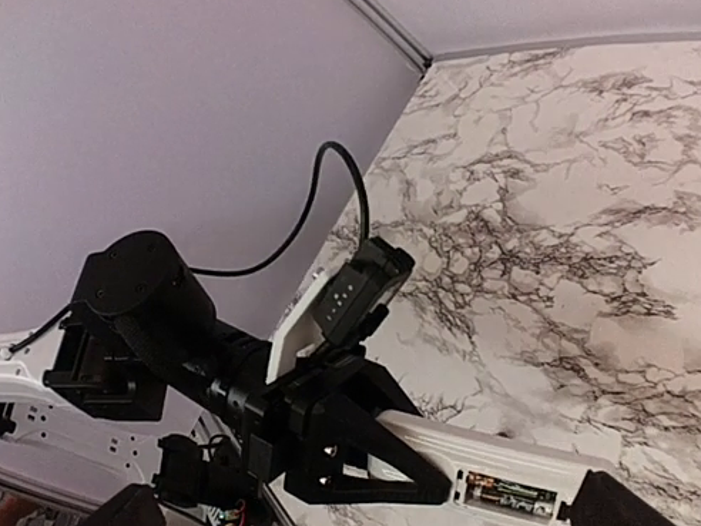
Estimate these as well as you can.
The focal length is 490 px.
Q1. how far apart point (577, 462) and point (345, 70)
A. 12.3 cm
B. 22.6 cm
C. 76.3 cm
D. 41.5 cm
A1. C

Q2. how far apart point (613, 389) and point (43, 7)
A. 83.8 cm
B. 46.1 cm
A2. A

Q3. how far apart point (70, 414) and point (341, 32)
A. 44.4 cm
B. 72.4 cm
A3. B

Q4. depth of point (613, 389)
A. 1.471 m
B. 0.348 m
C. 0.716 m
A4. B

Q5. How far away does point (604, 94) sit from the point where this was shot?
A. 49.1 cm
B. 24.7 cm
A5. A

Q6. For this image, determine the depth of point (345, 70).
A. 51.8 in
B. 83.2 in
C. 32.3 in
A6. C

